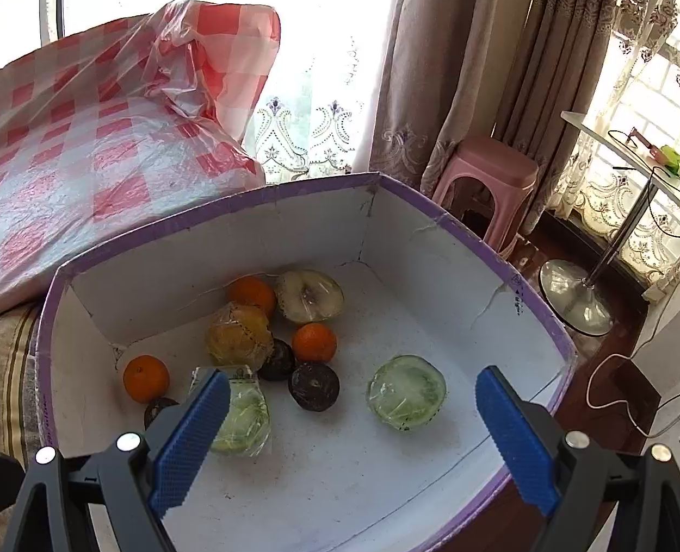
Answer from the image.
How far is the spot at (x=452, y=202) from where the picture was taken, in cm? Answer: Maybe 131.1 centimetres.
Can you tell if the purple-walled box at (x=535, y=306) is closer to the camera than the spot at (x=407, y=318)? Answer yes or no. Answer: Yes
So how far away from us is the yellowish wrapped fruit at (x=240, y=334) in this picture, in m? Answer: Somewhere near 0.251 metres.
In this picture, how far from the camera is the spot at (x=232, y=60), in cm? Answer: Roughly 36.9 centimetres from the viewpoint.
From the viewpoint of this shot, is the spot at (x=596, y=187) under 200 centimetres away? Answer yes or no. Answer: Yes
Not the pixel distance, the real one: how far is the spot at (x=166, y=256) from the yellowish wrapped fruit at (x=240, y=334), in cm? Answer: That's roughly 8.9 centimetres.
